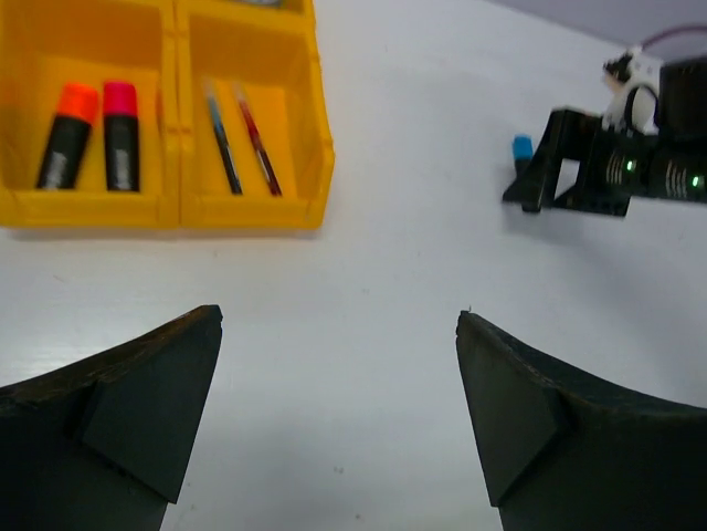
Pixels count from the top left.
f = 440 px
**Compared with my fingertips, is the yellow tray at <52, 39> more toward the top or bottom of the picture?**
top

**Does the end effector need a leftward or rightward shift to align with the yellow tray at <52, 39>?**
left

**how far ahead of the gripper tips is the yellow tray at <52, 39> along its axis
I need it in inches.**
11.3 in

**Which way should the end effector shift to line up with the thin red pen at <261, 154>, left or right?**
left

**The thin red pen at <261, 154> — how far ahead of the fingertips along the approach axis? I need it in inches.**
10.4 in

